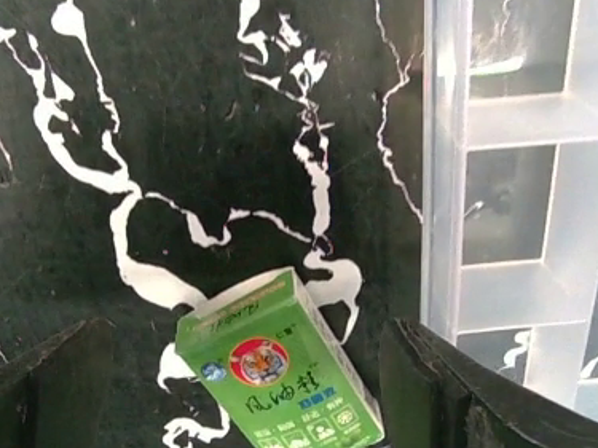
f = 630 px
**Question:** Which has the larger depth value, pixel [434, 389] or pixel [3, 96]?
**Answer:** Pixel [3, 96]

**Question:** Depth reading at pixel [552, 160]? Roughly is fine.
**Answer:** 0.16 meters

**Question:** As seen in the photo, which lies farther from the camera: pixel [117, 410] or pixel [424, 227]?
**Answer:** Pixel [117, 410]

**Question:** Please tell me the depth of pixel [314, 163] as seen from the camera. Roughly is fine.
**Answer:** 0.15 meters

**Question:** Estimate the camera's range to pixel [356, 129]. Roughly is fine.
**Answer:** 0.15 meters

